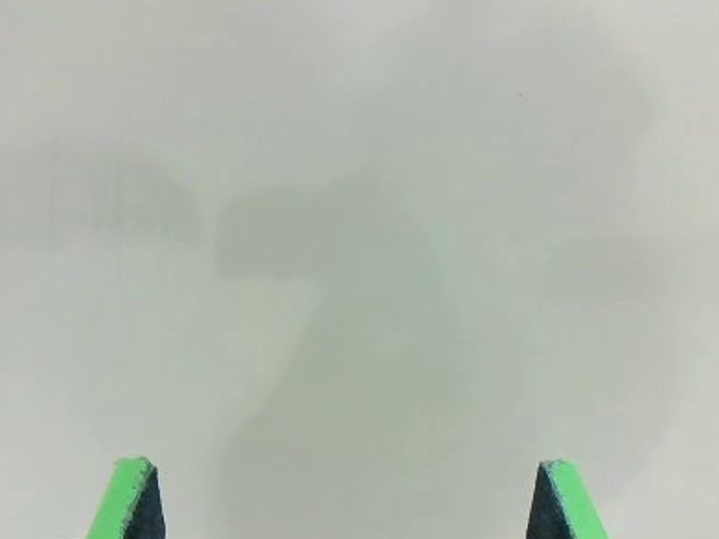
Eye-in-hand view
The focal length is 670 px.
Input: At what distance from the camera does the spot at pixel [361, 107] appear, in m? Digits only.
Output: 0.273
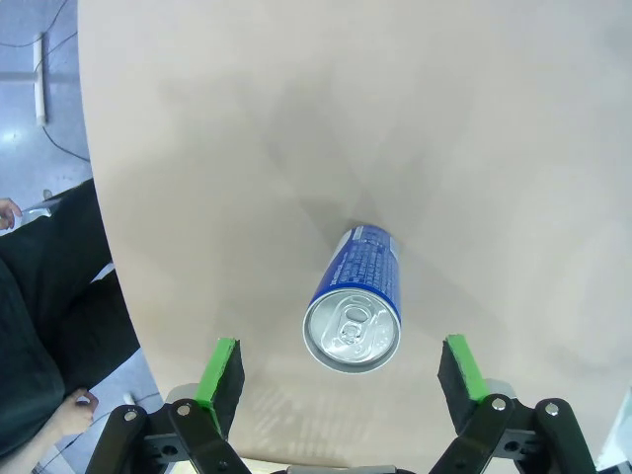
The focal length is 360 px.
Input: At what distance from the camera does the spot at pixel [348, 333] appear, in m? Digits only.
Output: 0.183
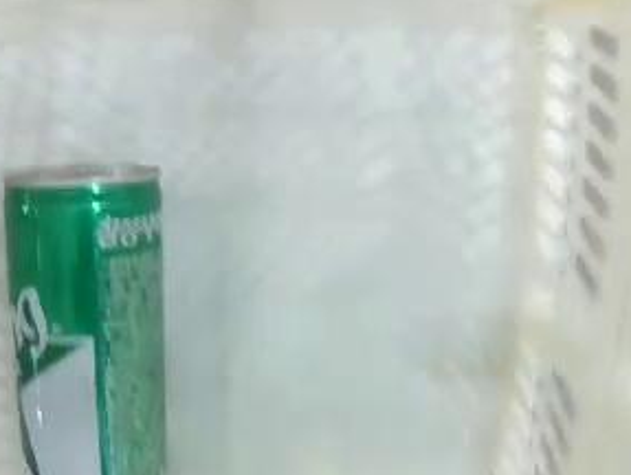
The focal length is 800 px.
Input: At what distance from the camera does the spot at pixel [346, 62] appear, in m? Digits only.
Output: 0.272
